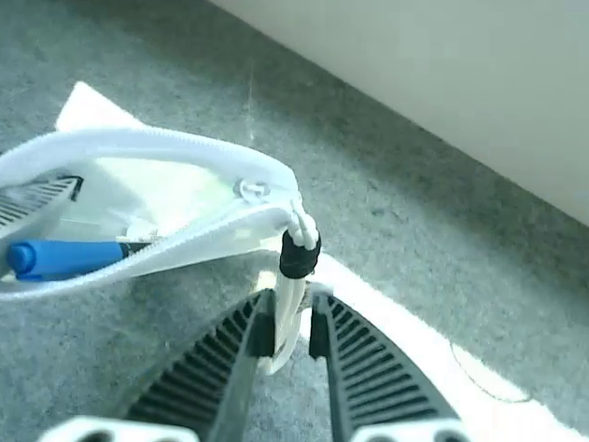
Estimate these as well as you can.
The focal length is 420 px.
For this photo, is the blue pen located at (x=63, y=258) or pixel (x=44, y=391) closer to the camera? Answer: the blue pen located at (x=63, y=258)
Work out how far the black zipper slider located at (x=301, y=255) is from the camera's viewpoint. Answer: 188 millimetres
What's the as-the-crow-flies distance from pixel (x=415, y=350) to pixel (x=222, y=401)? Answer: 270 millimetres
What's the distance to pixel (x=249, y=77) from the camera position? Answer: 469 millimetres
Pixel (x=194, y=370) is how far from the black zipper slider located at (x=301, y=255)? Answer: 99 millimetres
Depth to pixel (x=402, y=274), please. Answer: 360 millimetres
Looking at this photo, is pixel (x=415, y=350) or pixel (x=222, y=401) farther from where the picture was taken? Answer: pixel (x=415, y=350)
